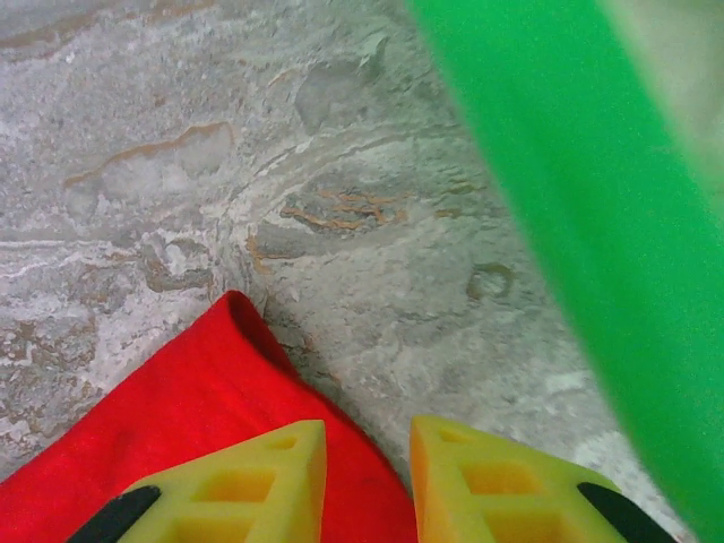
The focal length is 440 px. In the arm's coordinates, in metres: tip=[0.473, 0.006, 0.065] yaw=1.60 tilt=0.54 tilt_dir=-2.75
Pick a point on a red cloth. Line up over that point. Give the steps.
Red cloth: pixel (222, 385)
Where the gripper would land: (397, 393)
Offset right in the image ≈ -0.051 m
Offset up in the image ≈ 0.004 m
Image right, in the arm's axes = (cos(yaw), sin(yaw)) = (cos(1.60), sin(1.60)) = (-0.029, 1.000)
Image up, in the arm's axes = (-sin(yaw), cos(yaw)) = (-1.000, -0.029)
Move = offset right × image right + offset up × image up = -0.051 × (-0.029, 1.000) + 0.004 × (-1.000, -0.029) = (-0.003, -0.051) m
New position = tip + move = (0.473, 0.006) + (-0.003, -0.051) = (0.470, -0.045) m
Distance to move = √((-0.003)² + (-0.051)²) = 0.051 m
Already lined up (within 0.02 m)? 0.051 ≥ 0.02, so no
